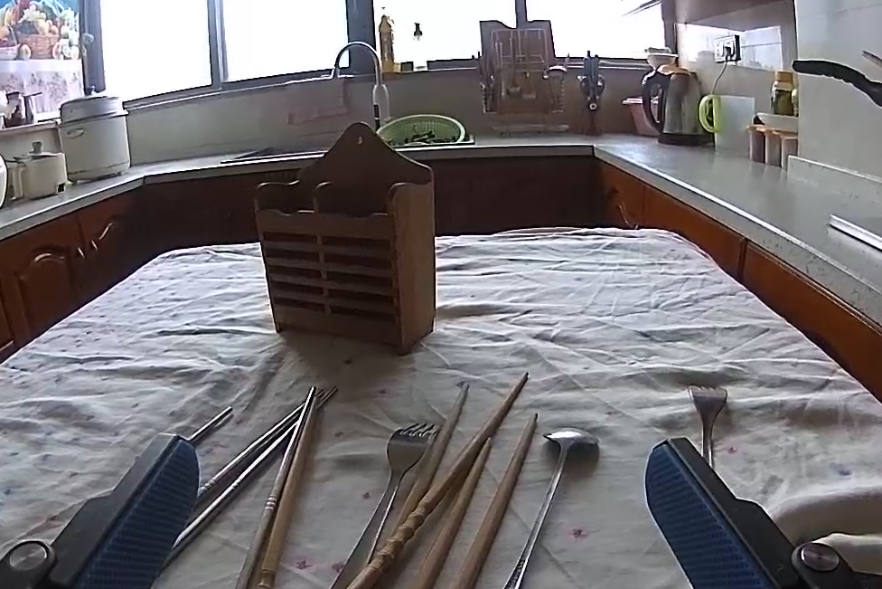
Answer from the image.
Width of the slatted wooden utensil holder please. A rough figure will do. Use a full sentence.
The physical width of the slatted wooden utensil holder comes out to 16 cm.
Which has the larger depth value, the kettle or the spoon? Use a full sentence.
From the camera's viewpoint, the farther of the kettle and the spoon is the kettle.
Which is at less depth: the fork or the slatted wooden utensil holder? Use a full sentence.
Checking the fork against the slatted wooden utensil holder, the one with less depth is the fork.
